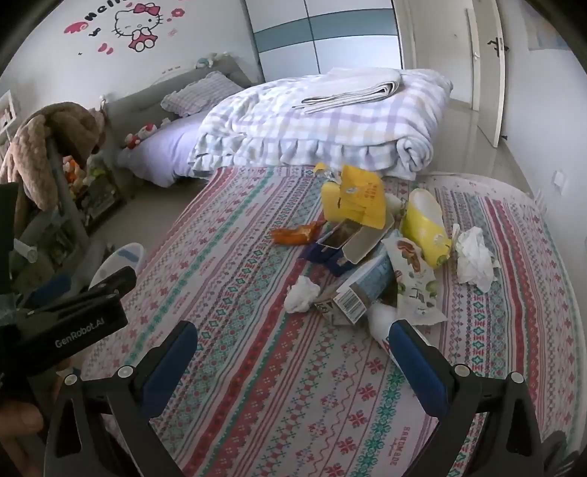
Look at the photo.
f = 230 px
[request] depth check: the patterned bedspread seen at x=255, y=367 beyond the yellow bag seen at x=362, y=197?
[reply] nope
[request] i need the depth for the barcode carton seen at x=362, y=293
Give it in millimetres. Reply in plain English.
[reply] Looking through the camera, the barcode carton seen at x=362, y=293 is about 202 mm away.
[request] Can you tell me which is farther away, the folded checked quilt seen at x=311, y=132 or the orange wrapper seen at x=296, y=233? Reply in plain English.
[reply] Checking the folded checked quilt seen at x=311, y=132 against the orange wrapper seen at x=296, y=233, the farther from the camera turns out to be the folded checked quilt.
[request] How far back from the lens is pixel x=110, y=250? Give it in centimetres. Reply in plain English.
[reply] From where the picture was taken, pixel x=110, y=250 is about 98.2 cm away.
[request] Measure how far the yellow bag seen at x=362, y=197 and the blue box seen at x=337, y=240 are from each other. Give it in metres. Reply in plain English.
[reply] Measured in 3D, the distance from the yellow bag seen at x=362, y=197 to the blue box seen at x=337, y=240 is 0.068 m.
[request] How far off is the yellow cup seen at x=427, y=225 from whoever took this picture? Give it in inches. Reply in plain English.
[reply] The z-distance from the camera to the yellow cup seen at x=427, y=225 is 9.0 in.
